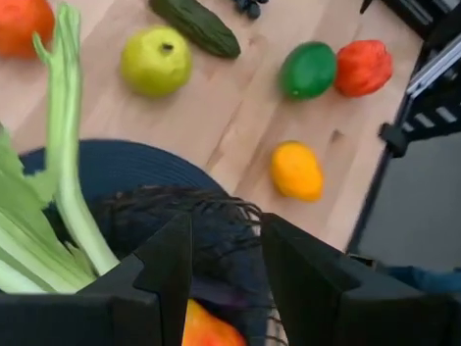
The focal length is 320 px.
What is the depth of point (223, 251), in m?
0.342
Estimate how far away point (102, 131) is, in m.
0.343
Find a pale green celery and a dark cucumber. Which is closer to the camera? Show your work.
Pale green celery: pixel (61, 61), depth ≈ 18.2 cm
Dark cucumber: pixel (191, 24), depth ≈ 36.6 cm
Depths: 18.2 < 36.6
Closer to the camera: pale green celery
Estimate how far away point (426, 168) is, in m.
1.655
